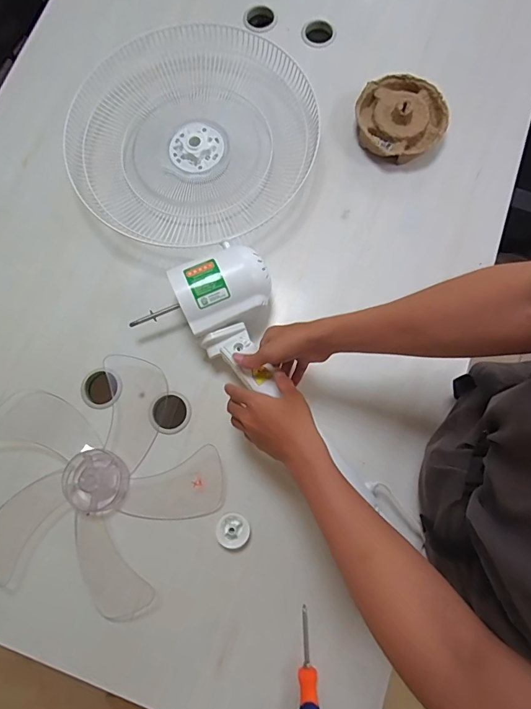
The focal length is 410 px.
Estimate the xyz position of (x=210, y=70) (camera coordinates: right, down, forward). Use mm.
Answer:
(-104, -539, 791)

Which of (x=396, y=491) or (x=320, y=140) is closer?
(x=396, y=491)

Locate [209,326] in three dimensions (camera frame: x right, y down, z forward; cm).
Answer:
(-8.4, -4.2, 61.3)

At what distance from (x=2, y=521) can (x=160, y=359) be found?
35.0 centimetres

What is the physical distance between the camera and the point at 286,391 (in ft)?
1.742

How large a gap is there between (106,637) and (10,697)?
45.75 inches

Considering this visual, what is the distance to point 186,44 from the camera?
30.31 inches

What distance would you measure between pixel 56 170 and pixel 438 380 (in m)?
0.787

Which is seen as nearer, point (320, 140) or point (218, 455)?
point (218, 455)

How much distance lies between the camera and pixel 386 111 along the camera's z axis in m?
0.750

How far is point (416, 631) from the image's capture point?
32.4 centimetres

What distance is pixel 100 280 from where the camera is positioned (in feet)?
2.363

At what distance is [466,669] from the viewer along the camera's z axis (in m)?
0.290

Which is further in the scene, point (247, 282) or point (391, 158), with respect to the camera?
point (391, 158)

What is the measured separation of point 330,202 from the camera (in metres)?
0.731

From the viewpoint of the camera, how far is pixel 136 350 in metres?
0.691

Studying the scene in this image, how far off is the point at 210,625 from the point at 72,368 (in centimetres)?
45.4

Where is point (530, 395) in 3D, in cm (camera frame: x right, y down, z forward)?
(23.2, 3.6, 35.8)

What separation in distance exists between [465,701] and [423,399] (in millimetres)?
428

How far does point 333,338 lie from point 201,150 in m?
0.465

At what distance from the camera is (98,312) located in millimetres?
705
